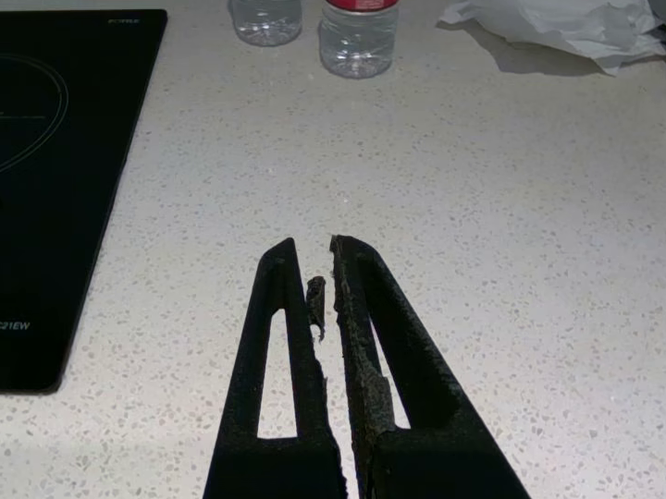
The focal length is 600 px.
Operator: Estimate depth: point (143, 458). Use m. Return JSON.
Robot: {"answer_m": 0.291}
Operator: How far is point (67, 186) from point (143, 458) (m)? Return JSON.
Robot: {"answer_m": 0.218}
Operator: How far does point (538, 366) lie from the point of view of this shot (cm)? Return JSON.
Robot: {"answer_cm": 34.1}
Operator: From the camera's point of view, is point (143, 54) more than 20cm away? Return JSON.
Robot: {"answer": true}
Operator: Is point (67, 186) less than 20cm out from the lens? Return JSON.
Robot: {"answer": false}
